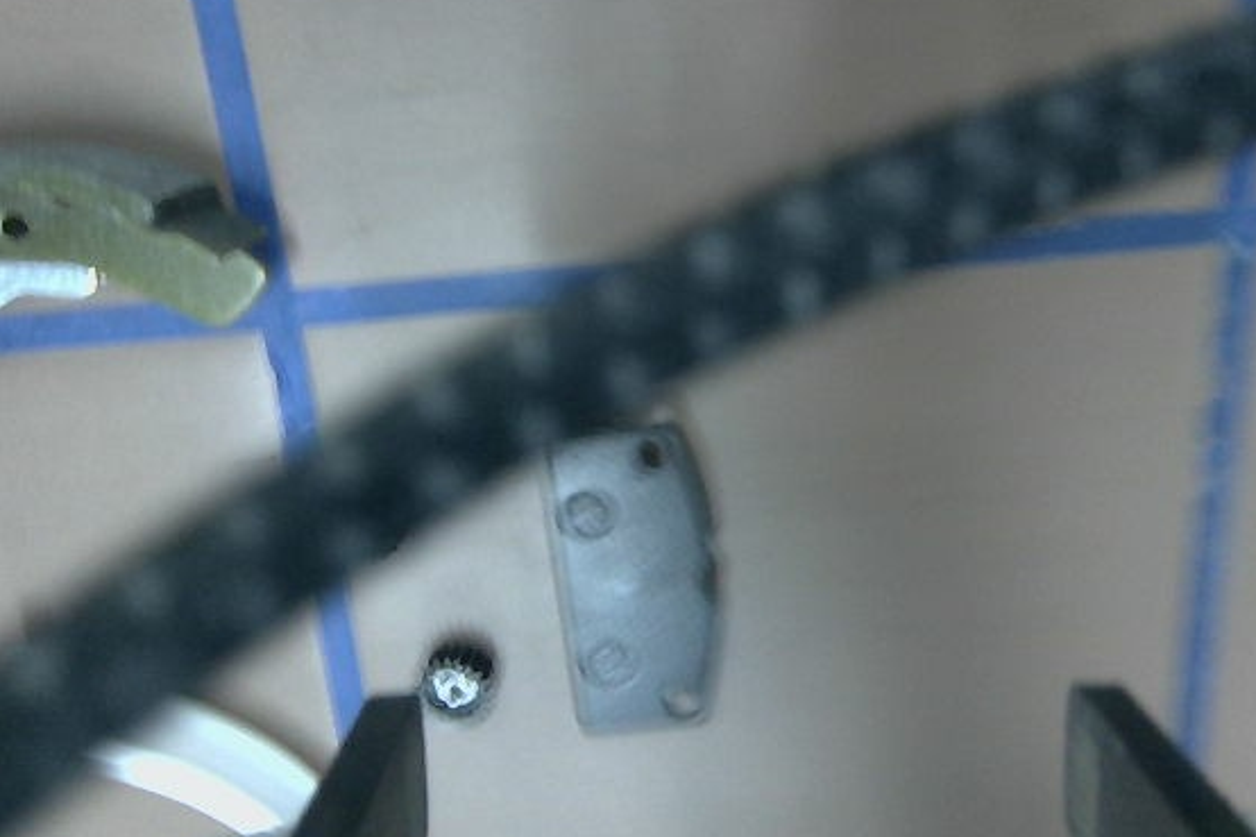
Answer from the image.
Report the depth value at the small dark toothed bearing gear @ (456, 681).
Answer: About 29.1 centimetres from the camera.
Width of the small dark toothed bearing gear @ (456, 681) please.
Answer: It's about 1.9 centimetres across.
